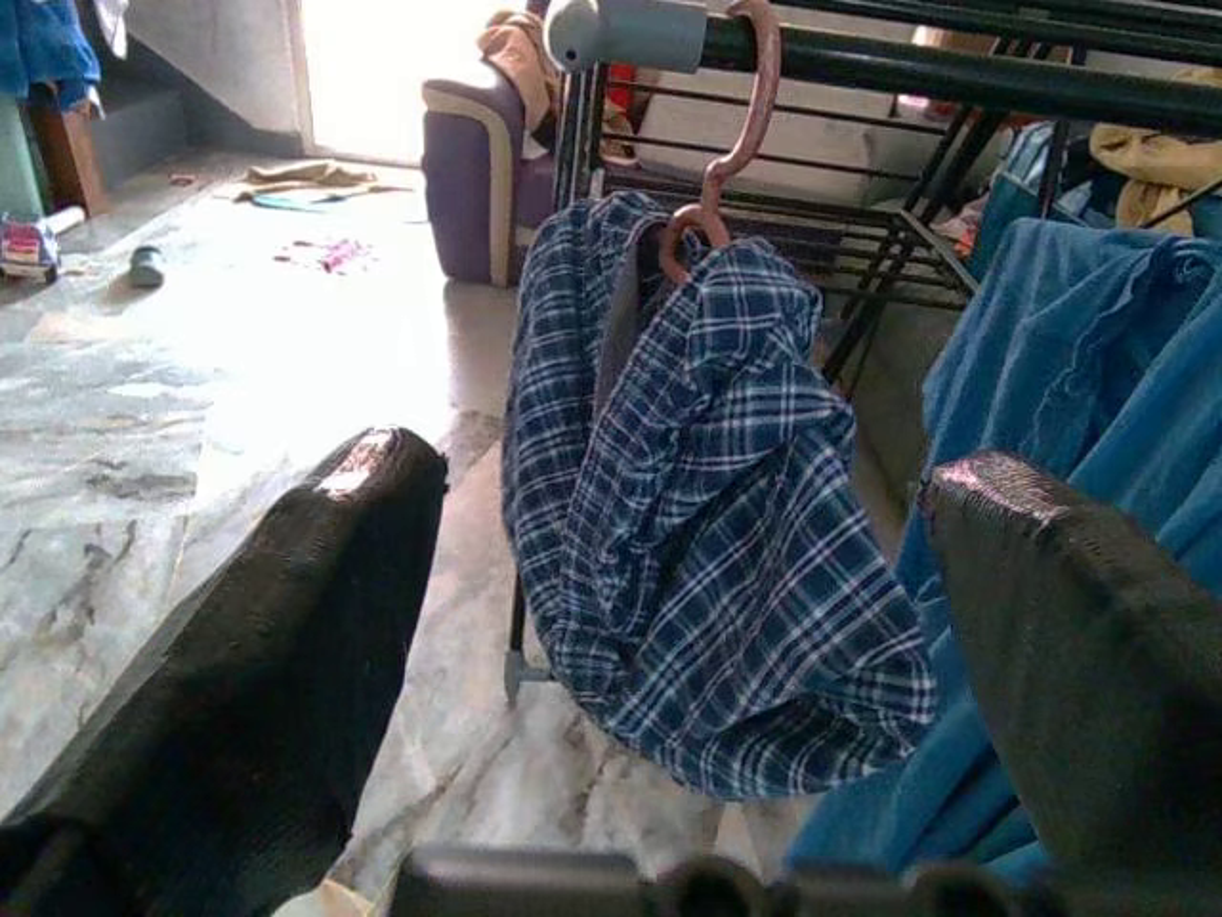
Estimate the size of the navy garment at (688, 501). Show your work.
Actual size ≈ 31.5 cm
Endpoints: (599, 203), (777, 796)
Size in the image = sqrt((777 - 599)^2 + (796 - 203)^2) = 619 px
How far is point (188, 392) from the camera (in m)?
1.459
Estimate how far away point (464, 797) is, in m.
0.880
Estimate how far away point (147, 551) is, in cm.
112.4
